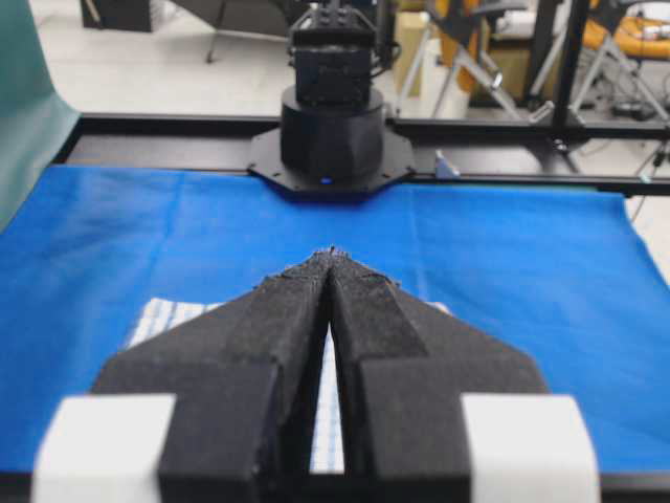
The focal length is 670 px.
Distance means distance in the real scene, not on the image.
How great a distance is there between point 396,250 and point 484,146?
310mm

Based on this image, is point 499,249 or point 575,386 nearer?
point 575,386

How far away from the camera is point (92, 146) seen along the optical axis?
35.28 inches

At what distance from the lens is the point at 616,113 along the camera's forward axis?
9.436 feet

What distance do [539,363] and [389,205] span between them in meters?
0.653

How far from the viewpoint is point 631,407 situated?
88mm

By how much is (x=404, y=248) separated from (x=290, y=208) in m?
0.147

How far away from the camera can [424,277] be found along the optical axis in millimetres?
647

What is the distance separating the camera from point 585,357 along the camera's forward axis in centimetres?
10.0

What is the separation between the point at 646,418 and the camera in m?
0.088

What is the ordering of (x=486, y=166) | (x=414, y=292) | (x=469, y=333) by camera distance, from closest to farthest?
(x=469, y=333), (x=414, y=292), (x=486, y=166)

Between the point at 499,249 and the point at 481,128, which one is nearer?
the point at 499,249

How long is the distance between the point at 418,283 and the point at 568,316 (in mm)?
527

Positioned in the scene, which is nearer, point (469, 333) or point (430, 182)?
point (469, 333)

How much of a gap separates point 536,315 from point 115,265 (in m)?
0.589

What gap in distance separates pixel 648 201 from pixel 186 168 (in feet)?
1.869

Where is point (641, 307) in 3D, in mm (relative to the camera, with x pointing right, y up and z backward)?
(294, -56, -613)

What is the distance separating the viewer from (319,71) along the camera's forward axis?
75.8cm

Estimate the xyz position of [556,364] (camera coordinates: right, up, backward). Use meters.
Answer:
(0.039, -0.019, -0.110)

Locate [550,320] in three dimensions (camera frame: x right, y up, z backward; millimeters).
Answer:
(38, -12, -113)

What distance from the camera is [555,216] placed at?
2.463ft

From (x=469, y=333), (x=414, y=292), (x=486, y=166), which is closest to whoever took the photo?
(x=469, y=333)

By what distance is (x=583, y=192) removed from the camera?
2.614 ft
